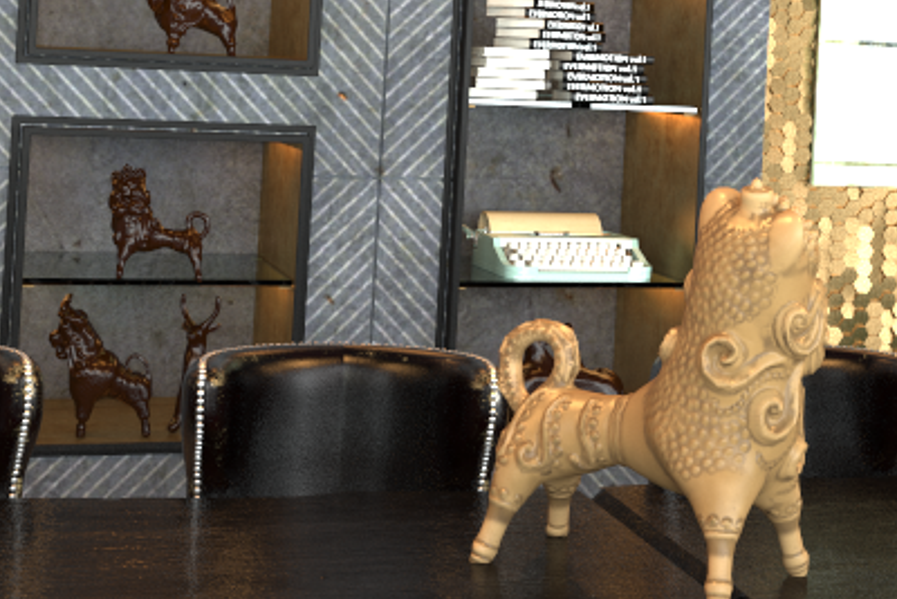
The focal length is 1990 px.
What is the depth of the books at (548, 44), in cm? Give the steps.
Edge pixels: (493, 41), (603, 48)
Actual size: about 31.3 cm
Size in the image = sqrt((603 - 493)^2 + (48 - 41)^2) = 110 px
Distance = focal length * actual size / size in the image = 1990 * 31.3 / 110 = 566.2 cm
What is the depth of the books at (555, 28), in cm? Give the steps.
Edge pixels: (494, 26), (598, 24)
Actual size: about 29.5 cm
Size in the image = sqrt((598 - 494)^2 + (26 - 24)^2) = 104 px
Distance = focal length * actual size / size in the image = 1990 * 29.5 / 104 = 564.5 cm
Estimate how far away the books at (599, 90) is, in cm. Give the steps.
Edge pixels: (561, 88), (647, 88)
Actual size: about 24.8 cm
Size in the image = 647 - 561 = 86 px
Distance = focal length * actual size / size in the image = 1990 * 24.8 / 86 = 573.9 cm
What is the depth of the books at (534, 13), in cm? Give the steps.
Edge pixels: (489, 10), (594, 12)
Actual size: about 29.6 cm
Size in the image = sqrt((594 - 489)^2 + (12 - 10)^2) = 105 px
Distance = focal length * actual size / size in the image = 1990 * 29.6 / 105 = 561.0 cm
